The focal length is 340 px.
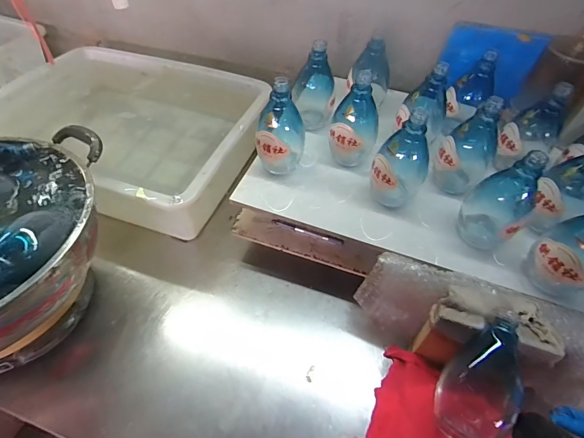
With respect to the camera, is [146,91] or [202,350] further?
[146,91]

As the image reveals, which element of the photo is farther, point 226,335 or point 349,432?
point 226,335

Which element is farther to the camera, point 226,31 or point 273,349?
point 226,31

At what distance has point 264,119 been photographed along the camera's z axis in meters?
0.486

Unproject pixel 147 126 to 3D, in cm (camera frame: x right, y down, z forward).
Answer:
(-30.6, -19.5, 71.4)

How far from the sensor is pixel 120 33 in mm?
833

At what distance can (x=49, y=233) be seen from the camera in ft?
1.230

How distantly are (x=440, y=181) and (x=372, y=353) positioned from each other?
29.1cm

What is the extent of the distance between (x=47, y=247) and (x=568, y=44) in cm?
76.3

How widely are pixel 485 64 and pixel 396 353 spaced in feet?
1.532

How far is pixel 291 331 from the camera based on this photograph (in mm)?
511

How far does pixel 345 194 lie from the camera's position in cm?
57.1

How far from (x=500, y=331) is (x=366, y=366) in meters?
0.192

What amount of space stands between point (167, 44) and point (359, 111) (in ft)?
1.854

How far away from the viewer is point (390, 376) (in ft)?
1.567

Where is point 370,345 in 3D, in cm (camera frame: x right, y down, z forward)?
(11.8, 19.0, 51.0)

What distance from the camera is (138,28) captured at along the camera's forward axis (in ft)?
2.646

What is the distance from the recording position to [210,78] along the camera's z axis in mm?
736

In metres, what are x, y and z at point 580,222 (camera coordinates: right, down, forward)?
(0.347, 0.004, 0.412)

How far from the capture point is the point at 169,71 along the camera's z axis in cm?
75.2

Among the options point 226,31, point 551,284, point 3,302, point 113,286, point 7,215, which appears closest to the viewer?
point 3,302

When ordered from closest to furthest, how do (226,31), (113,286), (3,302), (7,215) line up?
1. (3,302)
2. (7,215)
3. (113,286)
4. (226,31)

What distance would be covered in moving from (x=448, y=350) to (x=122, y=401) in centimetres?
42.2
